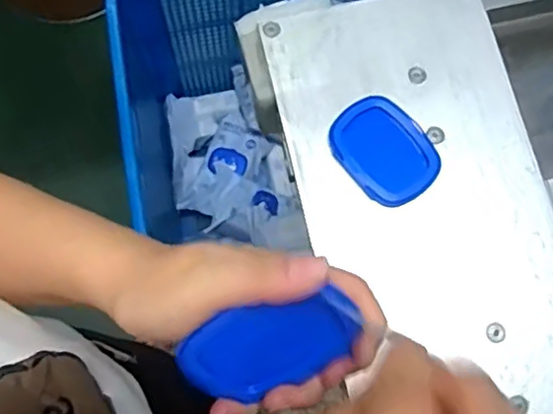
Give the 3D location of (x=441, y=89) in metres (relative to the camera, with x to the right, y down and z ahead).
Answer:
(0.126, -0.090, 0.476)

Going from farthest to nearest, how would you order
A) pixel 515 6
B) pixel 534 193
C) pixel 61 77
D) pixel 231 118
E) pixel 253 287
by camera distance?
1. pixel 61 77
2. pixel 231 118
3. pixel 515 6
4. pixel 534 193
5. pixel 253 287

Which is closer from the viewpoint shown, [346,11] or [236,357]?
[236,357]

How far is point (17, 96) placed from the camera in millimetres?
1717

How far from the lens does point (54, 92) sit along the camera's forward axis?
1692 millimetres

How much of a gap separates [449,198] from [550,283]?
0.299ft

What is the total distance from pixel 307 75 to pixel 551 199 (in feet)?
0.671

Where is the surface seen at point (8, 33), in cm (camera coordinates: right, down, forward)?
(-72.2, -46.9, 166.5)

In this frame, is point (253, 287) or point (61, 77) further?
point (61, 77)

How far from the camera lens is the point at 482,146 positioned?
0.462 meters

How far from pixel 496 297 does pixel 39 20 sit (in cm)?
145.5

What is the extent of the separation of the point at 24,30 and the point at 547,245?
1537 mm

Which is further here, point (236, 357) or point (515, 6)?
point (515, 6)

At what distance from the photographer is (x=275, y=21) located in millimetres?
484

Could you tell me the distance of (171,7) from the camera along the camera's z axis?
112.6cm

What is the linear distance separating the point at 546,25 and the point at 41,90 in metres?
1.454

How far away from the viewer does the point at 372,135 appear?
459mm

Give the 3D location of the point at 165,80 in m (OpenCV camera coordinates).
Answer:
(-0.258, -0.293, 1.434)

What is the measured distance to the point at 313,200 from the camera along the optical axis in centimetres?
46.3

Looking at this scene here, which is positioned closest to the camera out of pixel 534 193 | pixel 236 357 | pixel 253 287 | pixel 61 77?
pixel 253 287

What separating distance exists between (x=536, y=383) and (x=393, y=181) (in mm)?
168

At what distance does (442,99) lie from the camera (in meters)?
0.474

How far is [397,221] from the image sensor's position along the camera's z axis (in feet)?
1.520
